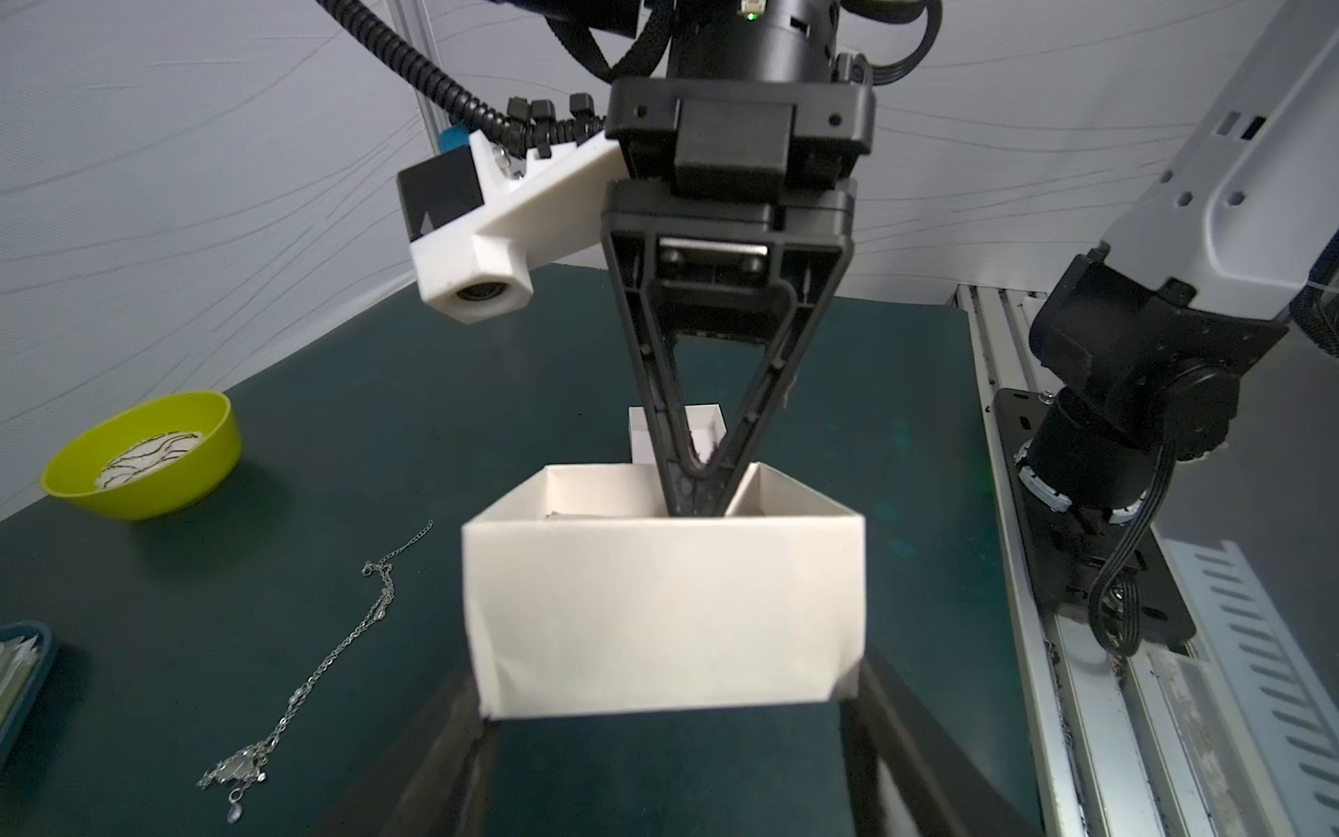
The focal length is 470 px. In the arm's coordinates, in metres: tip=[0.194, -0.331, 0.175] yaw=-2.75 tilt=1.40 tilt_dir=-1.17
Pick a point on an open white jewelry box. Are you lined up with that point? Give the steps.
Open white jewelry box: pixel (662, 609)
Going straight down, the gripper lands at: (662, 669)
Error right in the image ≈ 0.002 m
Error up in the image ≈ -0.005 m, after correcting for the viewing angle (in raw pixels, the point is above the landing spot)
Image right, in the arm's axes = (cos(yaw), sin(yaw)) = (cos(-2.75), sin(-2.75)) = (-0.924, -0.382)
Image up, in the arm's axes = (-sin(yaw), cos(yaw)) = (0.382, -0.924)
Move = error right × image right + error up × image up = 0.002 × (-0.924, -0.382) + (-0.005) × (0.382, -0.924) = (-0.004, 0.004) m
Goal = tip + move = (0.194, -0.331) + (-0.004, 0.004) = (0.190, -0.327) m
Length of the move = √((-0.004)² + 0.004²) = 0.006 m
Lined up (within 0.02 m)? 0.006 < 0.02, so yes
